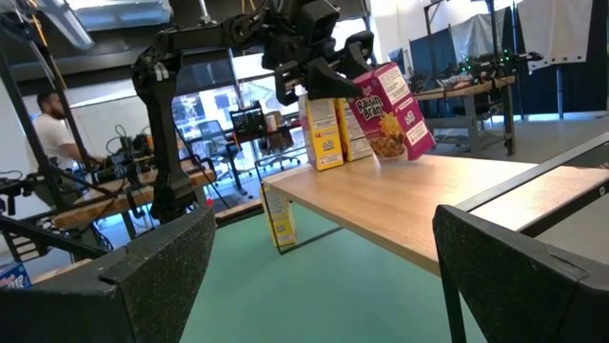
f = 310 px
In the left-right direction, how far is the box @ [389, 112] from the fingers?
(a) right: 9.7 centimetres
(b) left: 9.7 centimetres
a
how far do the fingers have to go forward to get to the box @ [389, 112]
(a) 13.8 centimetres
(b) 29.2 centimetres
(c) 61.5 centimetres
b
